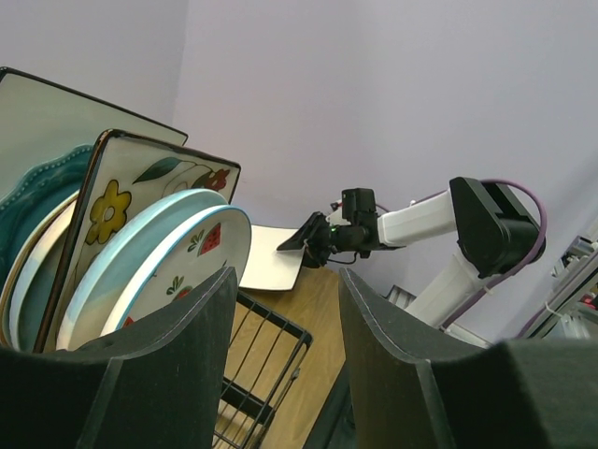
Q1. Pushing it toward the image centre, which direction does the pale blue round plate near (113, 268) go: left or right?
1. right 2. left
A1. 1

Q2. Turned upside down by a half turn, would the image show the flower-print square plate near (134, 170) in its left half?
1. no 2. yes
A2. 1

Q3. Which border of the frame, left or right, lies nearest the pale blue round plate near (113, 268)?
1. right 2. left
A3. 2

